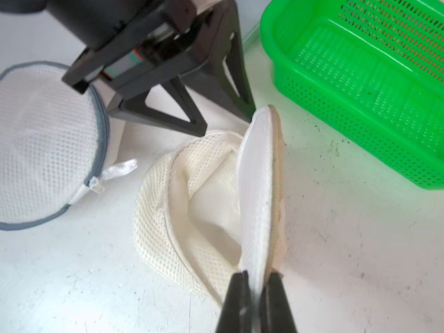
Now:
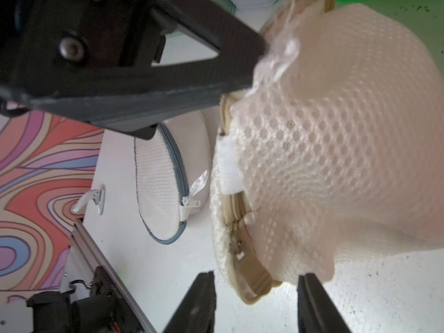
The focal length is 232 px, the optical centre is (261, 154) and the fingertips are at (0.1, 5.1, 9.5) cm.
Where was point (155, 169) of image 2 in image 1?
[61, 129]
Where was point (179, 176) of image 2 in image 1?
[102, 152]
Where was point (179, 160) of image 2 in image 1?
[107, 135]
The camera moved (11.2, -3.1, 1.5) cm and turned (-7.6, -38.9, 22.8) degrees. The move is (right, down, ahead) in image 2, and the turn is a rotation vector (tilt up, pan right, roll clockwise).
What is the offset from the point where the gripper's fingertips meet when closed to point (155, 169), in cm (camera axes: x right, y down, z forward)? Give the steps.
In image 1: (61, 129)
Lens distortion: small
Without the rotation = (61, 129) rotated by (7.6, 38.9, -22.8) degrees = (249, 141)
Parallax in x = 249 − 155 = 94 px
Pixels from centre = 249 − 261 = -12 px
Depth = (focal length × move right − pixels from centre × move ahead) ÷ parallax = (232 × 11.2 − (-12) × 1.5) ÷ 94 = (2598.4 − (-18)) ÷ 94 = 2616.4 ÷ 94 = 27.8 cm
Right of the camera ≈ -12.7 cm
Down from the camera ≈ 1.6 cm
From the fingertips = (right, down, depth) − fingertips = (-12.7, 1.6, 27.8) − (0.1, 5.1, 9.5) = (-12.8, -3.5, 18.3) cm
Between the fingers? no
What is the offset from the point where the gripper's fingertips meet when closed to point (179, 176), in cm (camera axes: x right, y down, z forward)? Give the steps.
In image 1: (102, 152)
Lens distortion: small
Without the rotation = (102, 152) rotated by (7.6, 38.9, -22.8) degrees = (280, 146)
Parallax in x = 280 − 179 = 101 px
Pixels from centre = 280 − 261 = 19 px
Depth = (focal length × move right − pixels from centre × move ahead) ÷ parallax = (232 × 11.2 − 19 × 1.5) ÷ 101 = (2598.4 − 28.5) ÷ 101 = 2569.9 ÷ 101 = 25.4 cm
Right of the camera ≈ -8.9 cm
Down from the camera ≈ 2.2 cm
From the fingertips = (right, down, depth) − fingertips = (-8.9, 2.2, 25.4) − (0.1, 5.1, 9.5) = (-9.0, -2.9, 15.9) cm
Between the fingers? no
